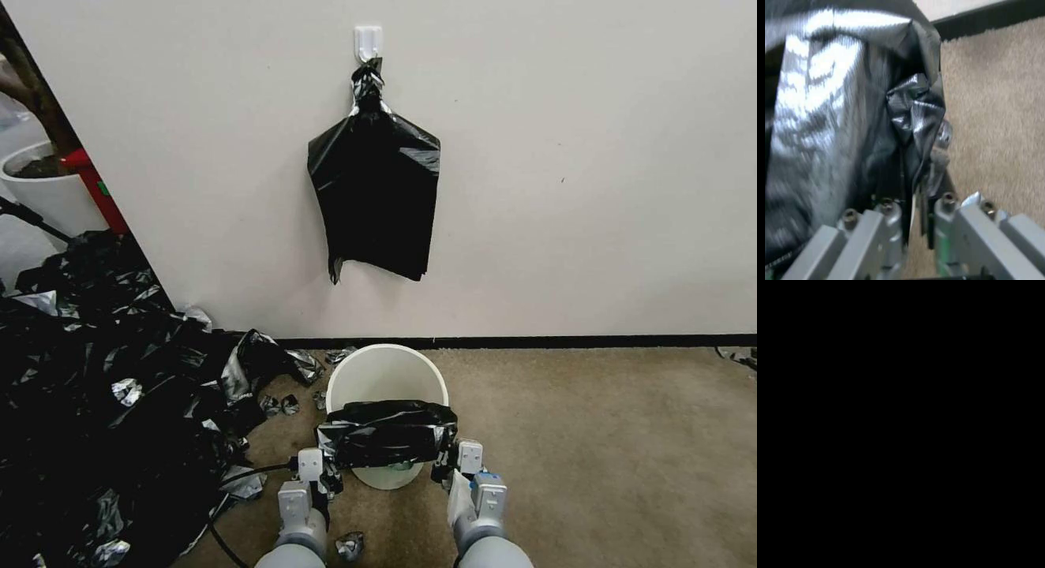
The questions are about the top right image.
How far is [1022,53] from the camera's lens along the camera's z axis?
1.439 ft

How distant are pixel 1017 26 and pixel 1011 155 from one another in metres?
0.290

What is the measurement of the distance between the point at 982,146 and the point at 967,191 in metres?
0.074

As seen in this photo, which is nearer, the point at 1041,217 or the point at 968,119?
the point at 1041,217

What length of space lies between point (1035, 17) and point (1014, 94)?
21.0 cm

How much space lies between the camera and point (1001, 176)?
32.1 cm

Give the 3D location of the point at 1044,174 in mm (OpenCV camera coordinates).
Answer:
(222, 41, 311)

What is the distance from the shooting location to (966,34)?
1.618 feet

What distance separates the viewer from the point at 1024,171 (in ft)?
1.047

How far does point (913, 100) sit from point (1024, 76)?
1.293ft

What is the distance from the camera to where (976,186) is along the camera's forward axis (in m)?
0.321

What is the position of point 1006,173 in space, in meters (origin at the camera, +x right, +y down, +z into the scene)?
(0.167, 0.043, 0.322)

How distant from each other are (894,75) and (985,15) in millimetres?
463

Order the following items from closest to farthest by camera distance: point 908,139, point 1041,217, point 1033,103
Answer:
point 908,139 < point 1041,217 < point 1033,103

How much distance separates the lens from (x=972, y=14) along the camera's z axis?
0.471 meters

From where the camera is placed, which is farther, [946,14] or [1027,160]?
[946,14]

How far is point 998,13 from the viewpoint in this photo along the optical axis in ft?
1.552

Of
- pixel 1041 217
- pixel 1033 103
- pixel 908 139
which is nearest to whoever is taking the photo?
pixel 908 139

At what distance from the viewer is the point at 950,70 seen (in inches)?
17.80

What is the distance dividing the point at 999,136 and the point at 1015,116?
0.048m

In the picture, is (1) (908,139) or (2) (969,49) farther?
(2) (969,49)

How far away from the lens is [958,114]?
394 mm

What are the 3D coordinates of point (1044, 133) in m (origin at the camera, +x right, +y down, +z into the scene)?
(0.245, -0.009, 0.344)
